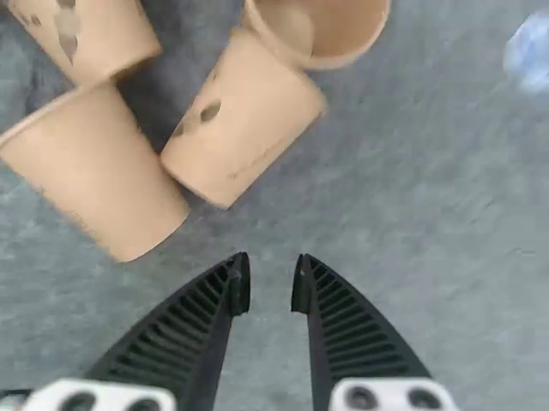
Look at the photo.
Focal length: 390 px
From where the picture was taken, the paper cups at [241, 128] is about 21 cm away.
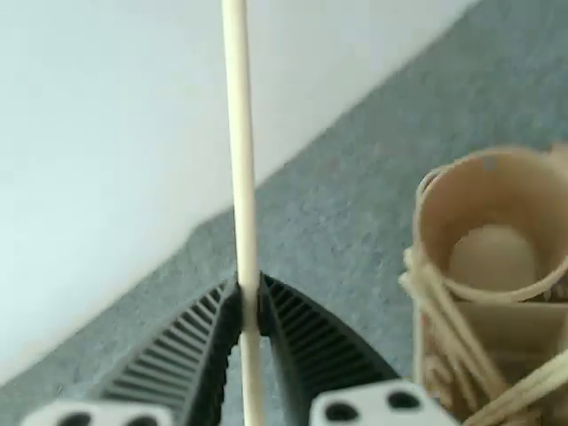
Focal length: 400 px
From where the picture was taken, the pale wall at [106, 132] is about 42 cm away.
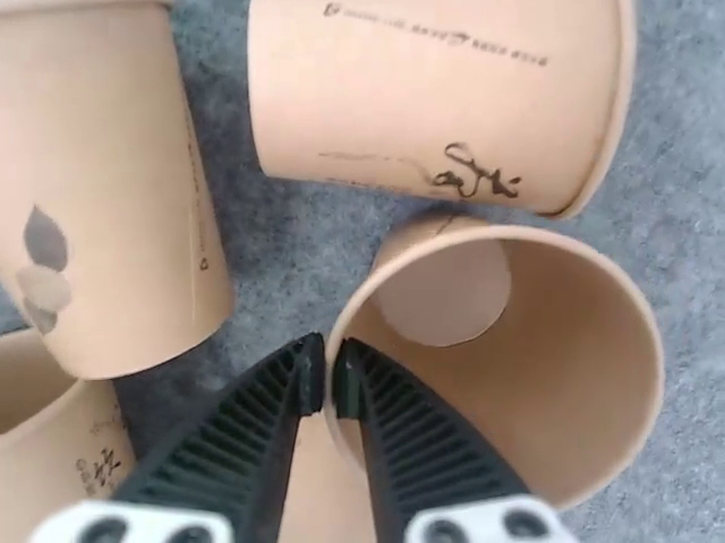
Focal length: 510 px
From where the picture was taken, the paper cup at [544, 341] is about 17 cm away.
